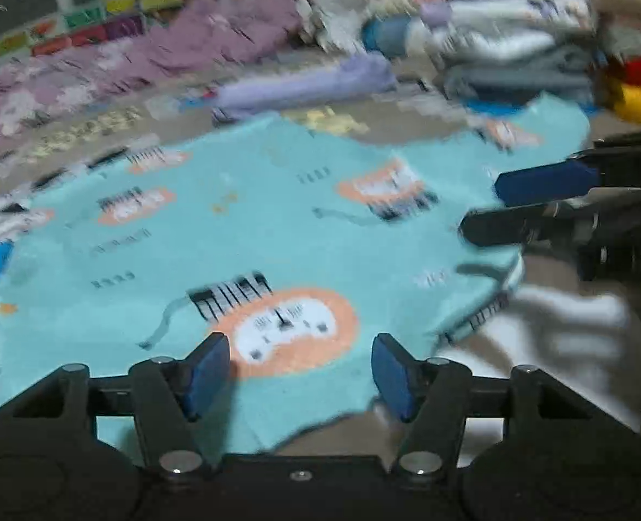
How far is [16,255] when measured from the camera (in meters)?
0.23

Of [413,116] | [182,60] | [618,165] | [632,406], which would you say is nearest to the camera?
[632,406]

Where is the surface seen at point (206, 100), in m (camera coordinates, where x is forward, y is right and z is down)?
(0.716, -0.217, -0.309)

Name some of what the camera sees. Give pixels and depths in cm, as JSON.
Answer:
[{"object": "purple quilt", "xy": [109, 61], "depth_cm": 120.8}, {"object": "turquoise garment", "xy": [202, 247], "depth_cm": 23.7}, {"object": "folded lilac garment", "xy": [300, 89], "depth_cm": 54.5}, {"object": "bed", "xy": [409, 116], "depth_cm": 44.9}]

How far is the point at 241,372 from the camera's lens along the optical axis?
0.16 meters

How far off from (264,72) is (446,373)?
1.04 meters

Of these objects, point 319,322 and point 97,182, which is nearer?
point 319,322

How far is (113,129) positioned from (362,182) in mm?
581

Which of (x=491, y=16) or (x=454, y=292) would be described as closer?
(x=454, y=292)

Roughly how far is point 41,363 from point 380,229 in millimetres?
199

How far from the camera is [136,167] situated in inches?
14.78

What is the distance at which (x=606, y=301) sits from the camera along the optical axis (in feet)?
0.54

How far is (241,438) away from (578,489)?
0.386 feet

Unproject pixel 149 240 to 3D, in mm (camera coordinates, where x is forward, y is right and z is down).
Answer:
(249, -112, -13)

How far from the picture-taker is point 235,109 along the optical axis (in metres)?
0.51

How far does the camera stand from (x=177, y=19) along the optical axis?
1.41 metres

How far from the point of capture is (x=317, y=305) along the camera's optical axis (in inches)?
7.42

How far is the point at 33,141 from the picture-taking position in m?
0.81
